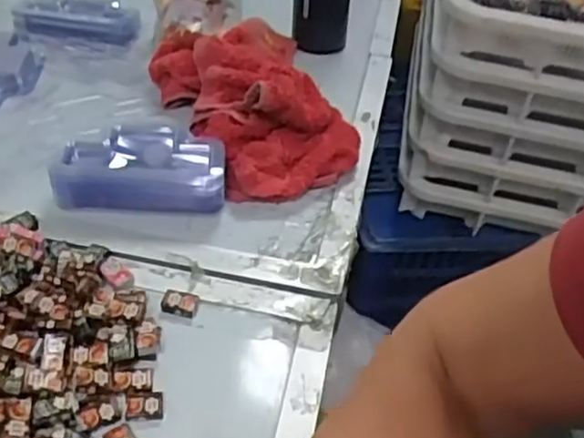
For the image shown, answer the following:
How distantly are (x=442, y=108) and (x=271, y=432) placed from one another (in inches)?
19.08

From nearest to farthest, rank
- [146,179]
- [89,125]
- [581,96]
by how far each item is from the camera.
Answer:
[146,179], [89,125], [581,96]

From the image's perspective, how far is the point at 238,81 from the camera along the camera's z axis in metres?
0.619

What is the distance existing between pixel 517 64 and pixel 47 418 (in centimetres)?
59.6

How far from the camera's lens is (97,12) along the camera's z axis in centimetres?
75.9

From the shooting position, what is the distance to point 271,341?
1.656 feet

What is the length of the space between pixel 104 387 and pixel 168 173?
178 millimetres

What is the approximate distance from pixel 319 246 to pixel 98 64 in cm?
32.2

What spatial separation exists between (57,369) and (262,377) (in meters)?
0.139

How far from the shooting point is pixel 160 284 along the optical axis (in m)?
0.531

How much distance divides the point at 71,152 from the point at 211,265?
155mm

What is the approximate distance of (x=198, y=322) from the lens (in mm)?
512

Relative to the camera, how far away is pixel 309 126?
0.617 meters

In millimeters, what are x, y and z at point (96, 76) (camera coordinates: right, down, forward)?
(-200, -146, 696)

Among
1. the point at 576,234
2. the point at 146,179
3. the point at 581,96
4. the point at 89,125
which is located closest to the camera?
the point at 576,234

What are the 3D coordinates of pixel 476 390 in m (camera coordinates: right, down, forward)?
(0.087, 0.082, 0.336)

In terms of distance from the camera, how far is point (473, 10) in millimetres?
737

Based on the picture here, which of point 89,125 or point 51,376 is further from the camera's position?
point 89,125

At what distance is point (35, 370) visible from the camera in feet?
1.468

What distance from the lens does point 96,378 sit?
45.7 cm

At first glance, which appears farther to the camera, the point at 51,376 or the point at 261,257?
the point at 261,257

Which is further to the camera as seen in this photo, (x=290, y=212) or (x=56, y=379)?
(x=290, y=212)

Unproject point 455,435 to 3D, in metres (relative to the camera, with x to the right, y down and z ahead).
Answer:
(0.078, 0.104, 0.340)
